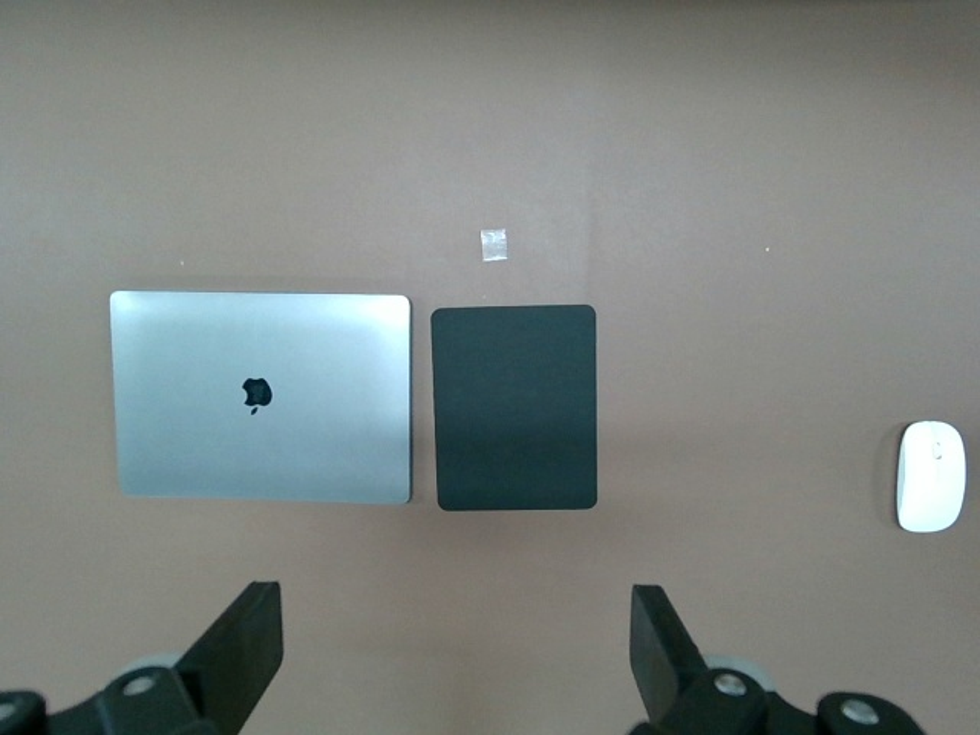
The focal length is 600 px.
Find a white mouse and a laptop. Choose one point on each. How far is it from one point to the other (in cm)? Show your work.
White mouse: pixel (930, 455), depth: about 57.1 cm
Laptop: pixel (261, 397), depth: about 59.8 cm
Offset in the image plane: about 66.1 cm
Depth offset = 59.8 - 57.1 = 2.7 cm
Distance = sqrt(offset in the image plane^2 + depth offset^2) = sqrt(66.1^2 + 2.7^2) = 66.2 cm
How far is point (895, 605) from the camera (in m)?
0.608
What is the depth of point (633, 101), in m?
0.562
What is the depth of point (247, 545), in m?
0.624
